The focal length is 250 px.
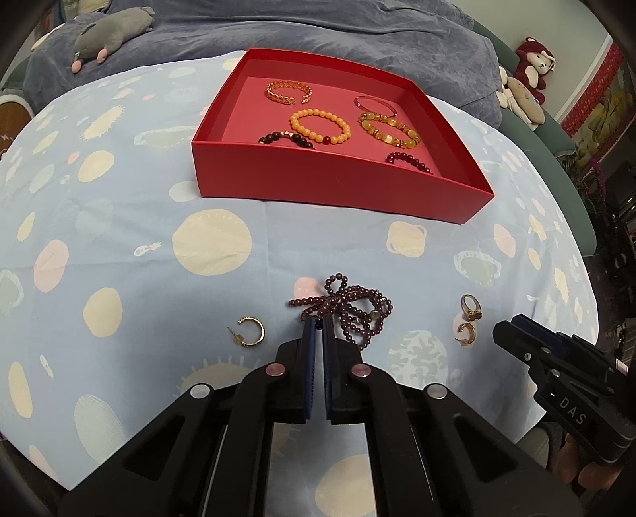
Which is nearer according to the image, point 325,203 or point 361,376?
point 361,376

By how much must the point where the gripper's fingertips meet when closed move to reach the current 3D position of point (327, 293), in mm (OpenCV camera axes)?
(6, -13, 21)

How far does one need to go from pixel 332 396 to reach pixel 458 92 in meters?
1.196

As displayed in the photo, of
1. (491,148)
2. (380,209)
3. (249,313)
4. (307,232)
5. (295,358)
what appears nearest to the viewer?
(295,358)

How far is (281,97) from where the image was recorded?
236 mm

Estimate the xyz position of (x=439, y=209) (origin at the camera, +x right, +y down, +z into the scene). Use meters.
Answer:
(0.105, -0.042, 0.192)

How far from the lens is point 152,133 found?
0.181m

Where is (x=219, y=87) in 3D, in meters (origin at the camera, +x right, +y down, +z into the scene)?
(-0.129, -0.223, 0.242)

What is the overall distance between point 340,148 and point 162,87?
27.3 cm

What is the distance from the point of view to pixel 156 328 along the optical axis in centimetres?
11.5

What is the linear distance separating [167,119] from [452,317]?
1.081ft

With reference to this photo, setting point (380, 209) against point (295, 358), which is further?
point (380, 209)

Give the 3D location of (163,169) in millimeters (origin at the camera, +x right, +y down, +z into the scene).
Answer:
(-128, -74, 164)

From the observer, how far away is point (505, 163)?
0.352 metres

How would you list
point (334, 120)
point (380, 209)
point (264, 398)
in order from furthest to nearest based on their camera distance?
point (334, 120), point (380, 209), point (264, 398)

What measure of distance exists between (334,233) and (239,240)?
0.217ft

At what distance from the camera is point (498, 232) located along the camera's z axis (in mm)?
232

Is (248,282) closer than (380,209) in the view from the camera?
Yes

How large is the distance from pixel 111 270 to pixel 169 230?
2.03 inches

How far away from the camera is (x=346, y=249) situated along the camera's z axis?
0.169 meters

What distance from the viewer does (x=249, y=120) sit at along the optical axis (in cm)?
21.3

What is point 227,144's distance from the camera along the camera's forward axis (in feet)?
0.400

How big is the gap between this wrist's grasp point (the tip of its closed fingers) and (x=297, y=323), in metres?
0.015

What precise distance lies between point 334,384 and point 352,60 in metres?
0.928

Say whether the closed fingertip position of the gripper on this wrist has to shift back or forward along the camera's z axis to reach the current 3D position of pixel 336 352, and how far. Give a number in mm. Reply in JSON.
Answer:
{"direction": "back", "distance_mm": 40}

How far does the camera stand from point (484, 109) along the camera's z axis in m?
0.804

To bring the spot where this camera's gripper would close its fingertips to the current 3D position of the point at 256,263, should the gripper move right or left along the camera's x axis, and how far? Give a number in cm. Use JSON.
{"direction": "left", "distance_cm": 3.8}
